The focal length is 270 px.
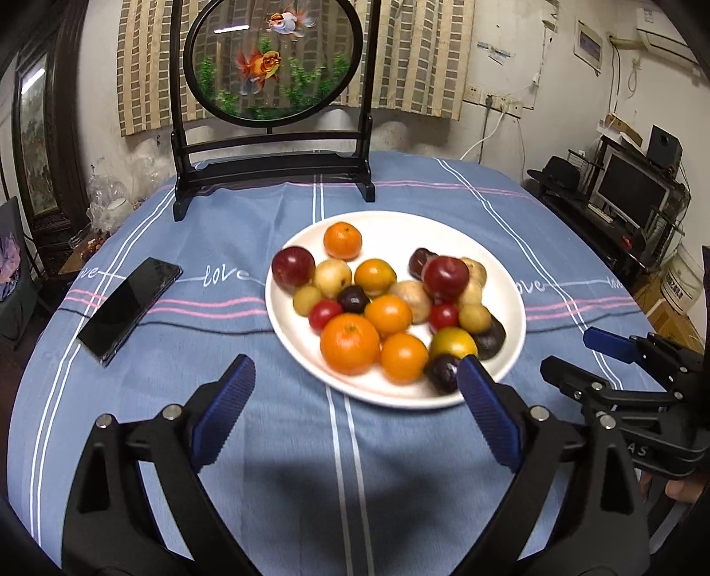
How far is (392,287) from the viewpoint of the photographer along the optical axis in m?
0.251

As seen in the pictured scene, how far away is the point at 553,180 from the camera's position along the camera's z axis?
0.949 metres

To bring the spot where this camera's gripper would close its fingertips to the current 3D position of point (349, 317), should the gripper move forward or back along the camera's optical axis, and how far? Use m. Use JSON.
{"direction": "forward", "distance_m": 0.070}

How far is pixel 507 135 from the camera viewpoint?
1023 mm

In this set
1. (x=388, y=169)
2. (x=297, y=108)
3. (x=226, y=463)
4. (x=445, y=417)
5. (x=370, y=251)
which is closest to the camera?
(x=226, y=463)

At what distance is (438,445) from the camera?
16.8 centimetres

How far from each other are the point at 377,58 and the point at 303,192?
71.2 centimetres

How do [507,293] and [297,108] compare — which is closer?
[507,293]

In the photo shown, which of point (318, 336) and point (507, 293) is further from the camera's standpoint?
point (507, 293)

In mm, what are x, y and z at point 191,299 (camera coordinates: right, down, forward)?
(-175, 20, 253)

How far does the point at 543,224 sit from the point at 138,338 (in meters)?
0.654

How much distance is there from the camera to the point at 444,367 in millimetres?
167

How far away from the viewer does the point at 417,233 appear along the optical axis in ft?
1.119

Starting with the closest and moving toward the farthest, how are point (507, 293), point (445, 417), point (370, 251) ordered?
point (445, 417) < point (507, 293) < point (370, 251)

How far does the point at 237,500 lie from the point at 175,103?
531 millimetres

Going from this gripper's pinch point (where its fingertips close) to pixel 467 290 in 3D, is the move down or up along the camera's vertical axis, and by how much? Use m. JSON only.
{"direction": "up", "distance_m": 0.026}

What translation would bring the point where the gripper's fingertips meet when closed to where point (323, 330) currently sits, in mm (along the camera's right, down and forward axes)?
(-23, 2, 70)

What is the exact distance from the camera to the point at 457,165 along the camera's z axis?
0.605 m

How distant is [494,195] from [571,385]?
1.567ft

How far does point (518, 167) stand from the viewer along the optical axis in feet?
3.681

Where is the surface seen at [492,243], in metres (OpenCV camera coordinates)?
(0.204, -0.055, 0.366)

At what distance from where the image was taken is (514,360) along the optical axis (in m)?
0.190

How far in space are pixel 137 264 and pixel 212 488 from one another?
0.297 m

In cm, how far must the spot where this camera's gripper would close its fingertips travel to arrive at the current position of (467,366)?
5.5

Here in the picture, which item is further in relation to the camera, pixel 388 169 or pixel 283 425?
pixel 388 169

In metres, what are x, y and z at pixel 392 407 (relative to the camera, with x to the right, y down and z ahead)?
(0.029, 0.097, 0.191)

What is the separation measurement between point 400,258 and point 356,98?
82.5 cm
